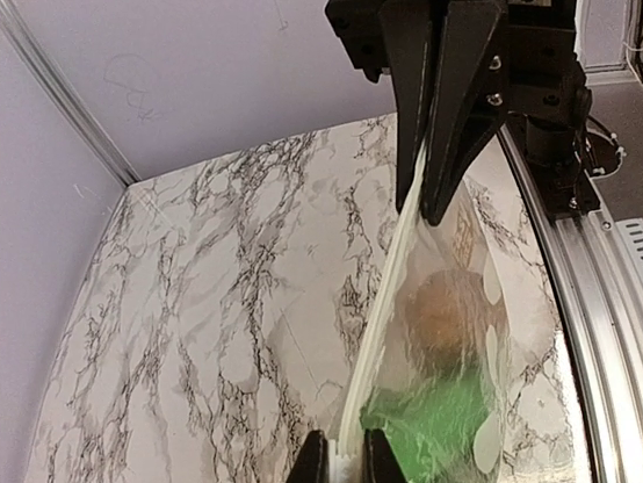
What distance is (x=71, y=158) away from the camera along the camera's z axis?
649mm

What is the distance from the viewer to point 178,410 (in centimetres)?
39.9

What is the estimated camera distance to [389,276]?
10.5cm

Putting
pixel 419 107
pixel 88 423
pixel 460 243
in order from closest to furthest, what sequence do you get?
pixel 419 107 → pixel 460 243 → pixel 88 423

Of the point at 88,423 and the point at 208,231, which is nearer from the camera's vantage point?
the point at 88,423

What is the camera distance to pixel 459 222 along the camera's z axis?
15.1cm

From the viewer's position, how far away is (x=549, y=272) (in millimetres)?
358

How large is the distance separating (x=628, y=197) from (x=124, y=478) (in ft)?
2.217

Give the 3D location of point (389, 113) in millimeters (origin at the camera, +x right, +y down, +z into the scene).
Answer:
(115, -219, 639)

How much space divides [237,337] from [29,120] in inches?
22.10

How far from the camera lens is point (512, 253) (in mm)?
380

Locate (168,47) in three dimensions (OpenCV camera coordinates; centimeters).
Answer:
(-25.9, -32.3, 56.8)

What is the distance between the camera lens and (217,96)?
25.27 inches

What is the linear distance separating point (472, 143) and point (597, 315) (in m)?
0.281

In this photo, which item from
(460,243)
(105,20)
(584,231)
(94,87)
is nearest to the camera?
(460,243)

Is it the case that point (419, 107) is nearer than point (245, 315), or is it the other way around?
point (419, 107)

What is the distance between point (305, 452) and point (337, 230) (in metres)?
0.410

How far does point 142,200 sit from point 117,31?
317 millimetres

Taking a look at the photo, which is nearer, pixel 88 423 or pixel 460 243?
pixel 460 243

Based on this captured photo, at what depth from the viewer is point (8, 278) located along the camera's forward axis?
1.609 ft

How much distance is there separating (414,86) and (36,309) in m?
0.673

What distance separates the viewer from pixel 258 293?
1.527ft

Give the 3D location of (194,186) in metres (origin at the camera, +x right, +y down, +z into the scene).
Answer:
(-0.224, -0.096, 0.661)
